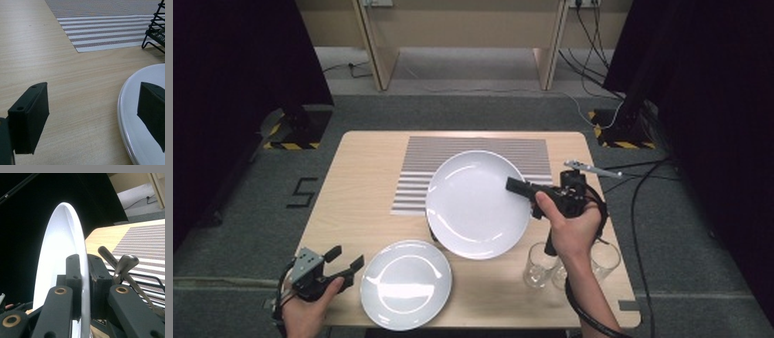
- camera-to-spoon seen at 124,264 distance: 0.177 metres
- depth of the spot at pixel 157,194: 1.633 metres
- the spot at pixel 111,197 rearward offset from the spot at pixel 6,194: 0.441 metres
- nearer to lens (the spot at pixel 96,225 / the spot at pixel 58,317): The spot at pixel 58,317
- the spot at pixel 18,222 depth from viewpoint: 1.248 metres
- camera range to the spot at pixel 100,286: 0.075 metres
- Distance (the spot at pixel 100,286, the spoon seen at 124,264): 0.109 metres
